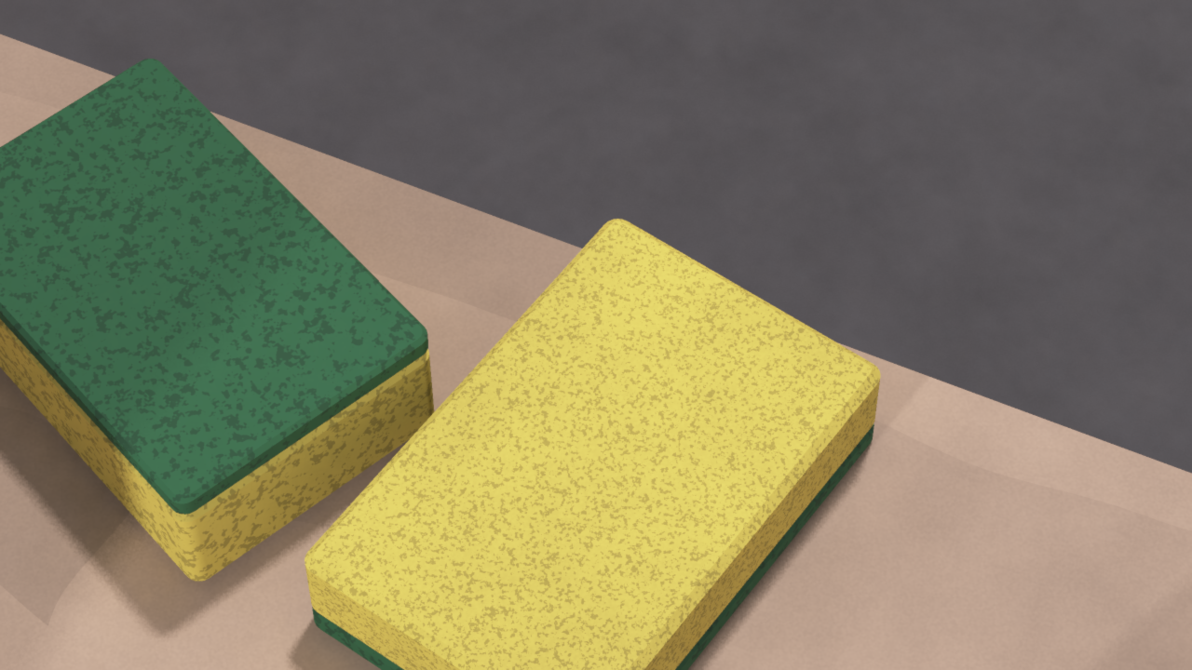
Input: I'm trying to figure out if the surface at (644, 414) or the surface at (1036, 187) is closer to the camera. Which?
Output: The surface at (644, 414) is nearer the lens.
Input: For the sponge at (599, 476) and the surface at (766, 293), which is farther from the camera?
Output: The farther one is the surface at (766, 293).
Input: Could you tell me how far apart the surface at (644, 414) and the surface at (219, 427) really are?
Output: Somewhere around 8.6 cm.
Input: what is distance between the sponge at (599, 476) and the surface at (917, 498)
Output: Around 7.3 cm, point to point.
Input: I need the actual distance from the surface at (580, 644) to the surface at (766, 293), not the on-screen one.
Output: Estimated: 109.3 cm.
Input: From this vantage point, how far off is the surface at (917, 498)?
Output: That's 65.6 cm.
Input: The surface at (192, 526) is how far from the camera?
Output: Somewhere near 62.5 cm.
